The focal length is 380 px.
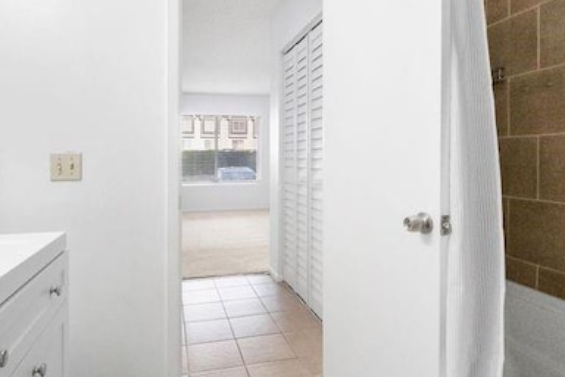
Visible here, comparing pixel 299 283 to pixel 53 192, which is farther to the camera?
pixel 299 283

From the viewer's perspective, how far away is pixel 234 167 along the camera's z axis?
8334mm

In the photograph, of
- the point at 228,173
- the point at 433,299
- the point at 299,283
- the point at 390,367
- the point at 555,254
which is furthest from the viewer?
the point at 228,173

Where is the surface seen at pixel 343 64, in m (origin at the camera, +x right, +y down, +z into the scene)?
(0.25, -0.53, 1.56)

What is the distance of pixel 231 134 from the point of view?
8167mm

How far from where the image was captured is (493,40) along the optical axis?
1906 mm

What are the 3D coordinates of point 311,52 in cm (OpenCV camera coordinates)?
(19, -97, 260)

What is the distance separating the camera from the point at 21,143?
1.41 meters

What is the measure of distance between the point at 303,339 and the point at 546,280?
132 cm

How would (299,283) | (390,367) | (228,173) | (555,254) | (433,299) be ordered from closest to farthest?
1. (433,299)
2. (390,367)
3. (555,254)
4. (299,283)
5. (228,173)

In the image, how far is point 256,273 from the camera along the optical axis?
370cm

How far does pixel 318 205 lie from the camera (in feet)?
8.49

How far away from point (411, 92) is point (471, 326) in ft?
2.29

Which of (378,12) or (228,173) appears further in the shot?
(228,173)

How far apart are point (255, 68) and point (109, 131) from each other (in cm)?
439

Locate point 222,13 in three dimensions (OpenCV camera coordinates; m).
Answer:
(-0.58, -1.67, 3.42)

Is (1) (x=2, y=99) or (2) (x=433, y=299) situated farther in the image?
(1) (x=2, y=99)

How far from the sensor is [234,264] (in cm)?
397

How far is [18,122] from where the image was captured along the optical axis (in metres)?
1.40

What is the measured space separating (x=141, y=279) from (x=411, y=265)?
3.53 feet

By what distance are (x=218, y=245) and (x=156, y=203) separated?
129 inches

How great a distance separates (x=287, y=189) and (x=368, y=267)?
72.1 inches

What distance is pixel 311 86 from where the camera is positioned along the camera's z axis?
8.68ft
